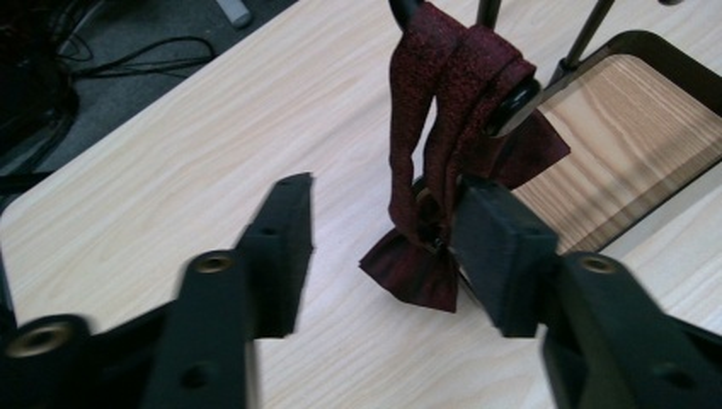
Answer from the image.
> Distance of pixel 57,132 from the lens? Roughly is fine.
1171 millimeters
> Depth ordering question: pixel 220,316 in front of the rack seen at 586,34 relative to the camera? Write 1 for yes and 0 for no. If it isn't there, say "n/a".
1
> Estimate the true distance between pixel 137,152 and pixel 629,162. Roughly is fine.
385 millimeters
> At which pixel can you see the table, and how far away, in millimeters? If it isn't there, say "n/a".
172,144, 324 millimeters
